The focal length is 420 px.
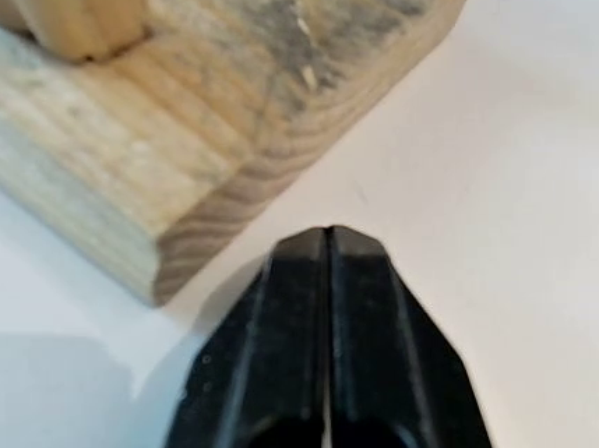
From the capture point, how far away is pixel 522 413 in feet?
0.286

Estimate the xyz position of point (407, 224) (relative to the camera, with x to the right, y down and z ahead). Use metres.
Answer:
(0.027, 0.000, 0.107)

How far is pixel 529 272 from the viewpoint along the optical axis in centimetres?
10.8

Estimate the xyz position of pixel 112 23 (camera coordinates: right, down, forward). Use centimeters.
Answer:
(-3.6, -3.9, 8.3)

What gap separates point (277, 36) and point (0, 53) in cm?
5.6

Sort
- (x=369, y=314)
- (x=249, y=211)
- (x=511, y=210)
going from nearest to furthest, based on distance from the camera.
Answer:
1. (x=369, y=314)
2. (x=249, y=211)
3. (x=511, y=210)

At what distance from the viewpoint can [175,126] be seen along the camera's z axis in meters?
0.080

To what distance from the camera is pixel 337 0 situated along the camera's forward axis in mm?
116

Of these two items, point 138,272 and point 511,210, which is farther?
point 511,210

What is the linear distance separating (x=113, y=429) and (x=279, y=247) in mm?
43

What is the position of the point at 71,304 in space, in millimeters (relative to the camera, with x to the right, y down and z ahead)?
(-42, 15, 81)

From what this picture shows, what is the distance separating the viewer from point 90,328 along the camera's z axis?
80 millimetres

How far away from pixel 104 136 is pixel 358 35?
2.68 inches

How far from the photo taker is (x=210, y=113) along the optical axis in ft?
0.273

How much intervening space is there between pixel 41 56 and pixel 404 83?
9.9 cm

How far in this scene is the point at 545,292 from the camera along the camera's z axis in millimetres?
106

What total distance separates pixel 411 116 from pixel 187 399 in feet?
0.328

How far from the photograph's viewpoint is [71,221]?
82 millimetres

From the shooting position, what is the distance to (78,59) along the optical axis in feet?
0.274

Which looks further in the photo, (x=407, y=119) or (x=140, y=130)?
(x=407, y=119)

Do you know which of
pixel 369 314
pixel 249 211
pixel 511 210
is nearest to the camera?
pixel 369 314

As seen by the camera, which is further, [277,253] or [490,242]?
[490,242]

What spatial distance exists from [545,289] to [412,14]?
0.084 m
